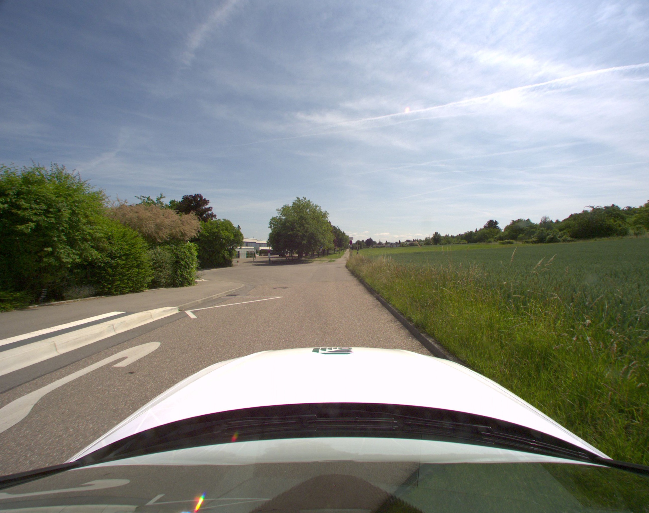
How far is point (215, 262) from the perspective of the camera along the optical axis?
44.7 meters

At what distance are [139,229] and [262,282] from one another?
7336mm

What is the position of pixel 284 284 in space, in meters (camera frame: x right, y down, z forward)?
(-2.63, 1.71, 14.42)

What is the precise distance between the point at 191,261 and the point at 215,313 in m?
7.57

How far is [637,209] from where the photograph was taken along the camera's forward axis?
71.9 m

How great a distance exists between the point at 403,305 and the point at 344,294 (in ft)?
13.7

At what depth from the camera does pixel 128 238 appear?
9.11 metres

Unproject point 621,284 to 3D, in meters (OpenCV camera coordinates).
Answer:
(4.42, 0.45, 3.67)

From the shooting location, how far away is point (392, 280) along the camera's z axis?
7.33m

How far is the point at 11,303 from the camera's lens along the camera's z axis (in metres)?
5.93

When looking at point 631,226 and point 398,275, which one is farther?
point 631,226

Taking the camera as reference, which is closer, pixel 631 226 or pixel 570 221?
pixel 631 226

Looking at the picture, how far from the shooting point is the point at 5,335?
13.4ft

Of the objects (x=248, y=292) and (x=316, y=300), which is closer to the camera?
(x=316, y=300)

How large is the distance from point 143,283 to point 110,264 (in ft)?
5.26

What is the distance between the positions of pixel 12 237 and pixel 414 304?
9.73m

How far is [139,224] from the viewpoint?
36.0 ft

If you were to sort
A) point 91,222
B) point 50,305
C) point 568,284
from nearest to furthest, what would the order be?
point 568,284 < point 50,305 < point 91,222

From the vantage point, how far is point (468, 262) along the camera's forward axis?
10.6 metres

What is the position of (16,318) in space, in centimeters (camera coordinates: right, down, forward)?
(-676, 136, 526)

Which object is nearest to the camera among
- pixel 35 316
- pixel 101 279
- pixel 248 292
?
pixel 35 316

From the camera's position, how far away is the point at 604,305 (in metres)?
2.57

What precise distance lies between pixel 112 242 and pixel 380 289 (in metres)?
9.57
